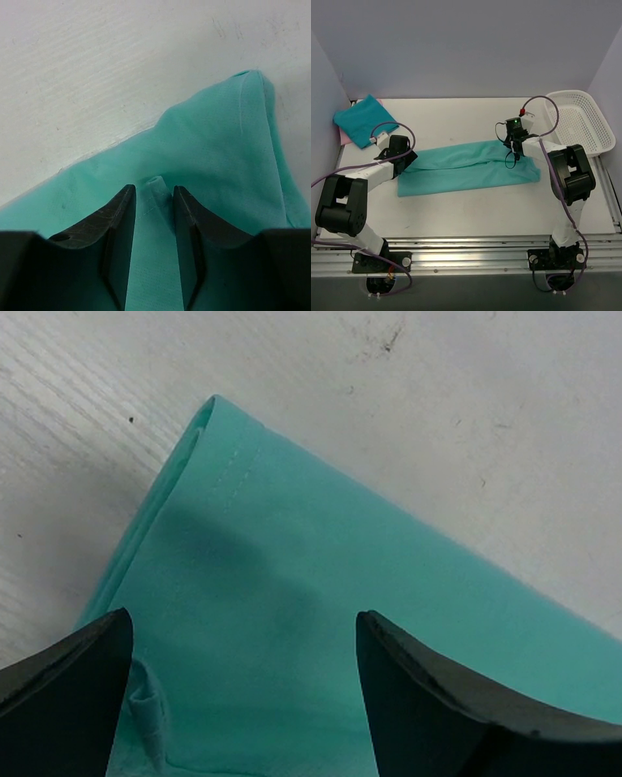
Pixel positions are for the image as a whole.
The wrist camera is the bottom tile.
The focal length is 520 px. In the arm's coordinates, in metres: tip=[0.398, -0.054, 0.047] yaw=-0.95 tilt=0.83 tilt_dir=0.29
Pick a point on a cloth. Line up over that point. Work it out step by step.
Cloth: pixel (369, 582)
Going straight down, the gripper lands at: (217, 600)
Gap right in the picture ≈ 0.059 m
Gap up in the picture ≈ 0.005 m
Picture right, in the arm's axes = (cos(yaw), sin(yaw)) = (cos(-0.95), sin(-0.95)) = (0.582, -0.813)
Picture up, in the arm's axes = (-sin(yaw), cos(yaw)) = (0.813, 0.582)
Move = gap right · picture right + gap up · picture up = 0.059 · (0.582, -0.813) + 0.005 · (0.813, 0.582) = (0.038, -0.045) m
Goal = tip + move = (0.398, -0.054) + (0.038, -0.045) = (0.436, -0.099) m
Distance to move = √(0.038² + (-0.045)²) = 0.059 m
Lined up to begin with (within 0.02 m)? 0.059 ≥ 0.02, so no
